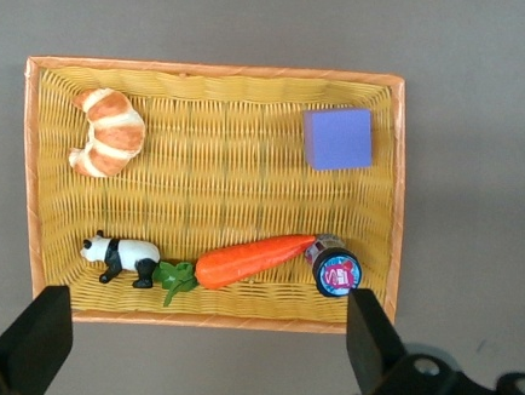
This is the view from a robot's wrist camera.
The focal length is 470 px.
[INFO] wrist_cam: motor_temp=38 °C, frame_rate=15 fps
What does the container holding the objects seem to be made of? It seems to be made of woven wicker or a similar wicker-like material.
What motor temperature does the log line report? The log line reports a motor temperature of 38 °C.
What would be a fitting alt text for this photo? A yellow basket seen from above holds a croissant, a toy panda, a carrot, a purple-blue block and a small dark jar.
How far off are the gripper fingertips from the yellow-orange tray @ (46, 171)? Reply in plain English. 0.400 m from the fingertips.
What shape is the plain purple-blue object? A cube or block
